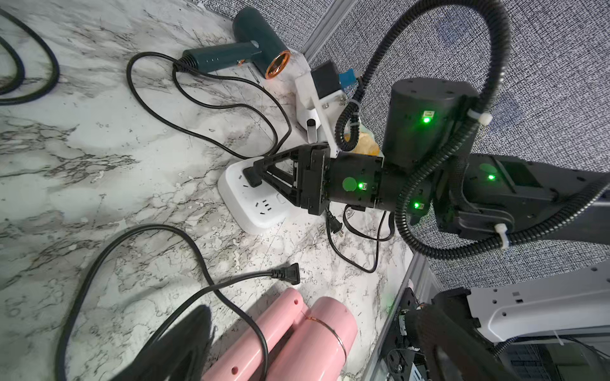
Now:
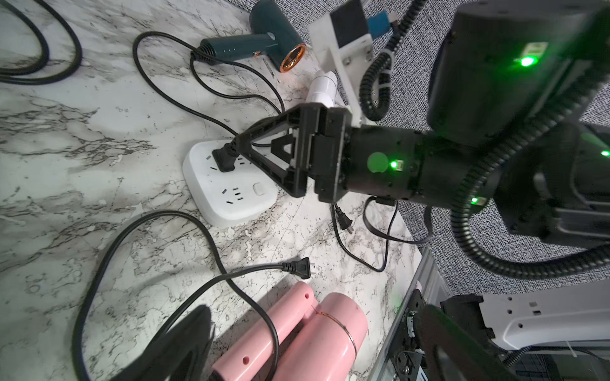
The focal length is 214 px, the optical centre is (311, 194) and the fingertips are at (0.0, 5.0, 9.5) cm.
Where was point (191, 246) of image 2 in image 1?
[178, 258]
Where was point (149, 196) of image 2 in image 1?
[132, 211]
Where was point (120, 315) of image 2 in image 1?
[104, 333]
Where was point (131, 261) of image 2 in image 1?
[115, 278]
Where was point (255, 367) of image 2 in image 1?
[244, 377]
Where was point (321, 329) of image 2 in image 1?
[310, 334]
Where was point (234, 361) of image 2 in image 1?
[223, 371]
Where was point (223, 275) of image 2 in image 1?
[211, 286]
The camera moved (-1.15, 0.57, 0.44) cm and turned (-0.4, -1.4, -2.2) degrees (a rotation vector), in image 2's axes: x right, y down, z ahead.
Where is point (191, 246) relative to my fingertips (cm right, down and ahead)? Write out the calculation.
Same point in image 1: (178, 258)
Lens distortion: small
Without the rotation = (178, 258) rotated by (0.4, 1.4, 2.2) degrees = (183, 250)
Disparity in x = 183 − 191 = -8 px, too small to triangulate
Depth ≈ 22.4 cm
Right of the camera ≈ -12.6 cm
Down from the camera ≈ 5.1 cm
Offset = (right, down, depth) − fingertips = (-12.6, 5.1, 22.4) − (0.0, 5.0, 9.5) = (-12.6, 0.1, 12.9) cm
Between the fingers? no
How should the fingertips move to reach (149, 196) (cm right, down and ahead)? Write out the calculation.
Same point in image 1: (132, 211)
Lens distortion: small
Without the rotation = (132, 211) rotated by (0.4, 1.4, 2.2) degrees = (140, 203)
Disparity in x = 140 − 149 = -9 px, too small to triangulate
Depth ≈ 21.4 cm
Right of the camera ≈ -16.4 cm
Down from the camera ≈ 0.2 cm
Offset = (right, down, depth) − fingertips = (-16.4, 0.2, 21.4) − (0.0, 5.0, 9.5) = (-16.4, -4.8, 11.9) cm
Between the fingers? no
